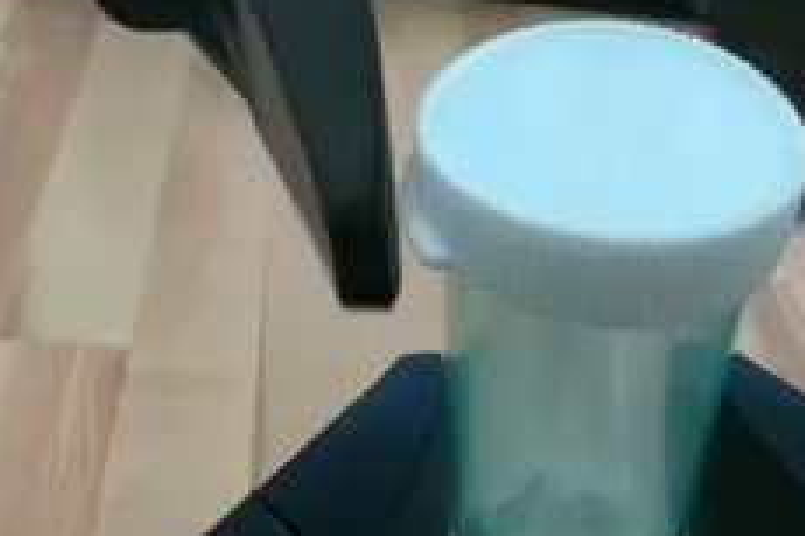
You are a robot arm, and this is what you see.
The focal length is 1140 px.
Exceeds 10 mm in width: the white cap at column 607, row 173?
yes

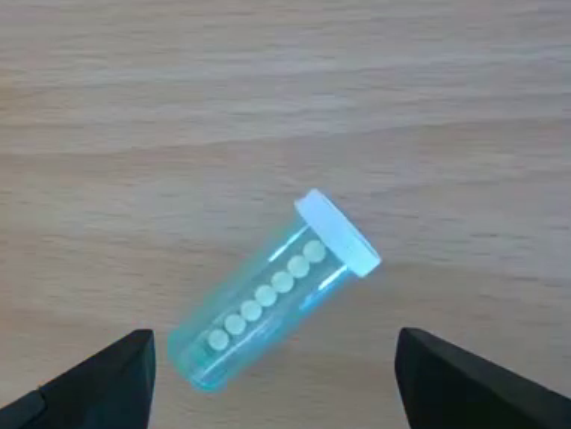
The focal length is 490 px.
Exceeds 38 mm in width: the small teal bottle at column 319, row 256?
no

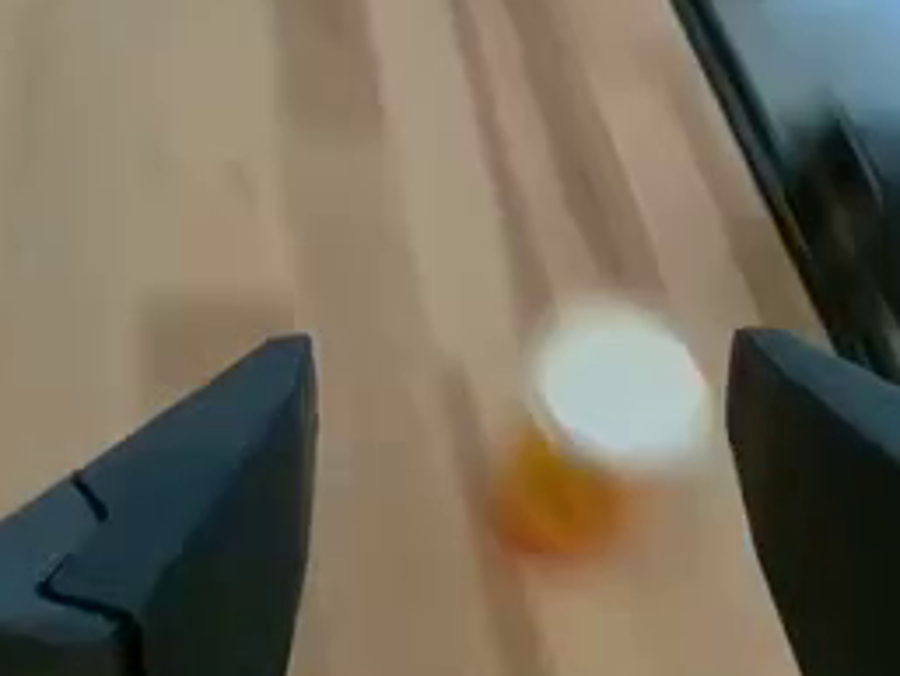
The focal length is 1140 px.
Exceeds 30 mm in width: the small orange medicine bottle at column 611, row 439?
yes

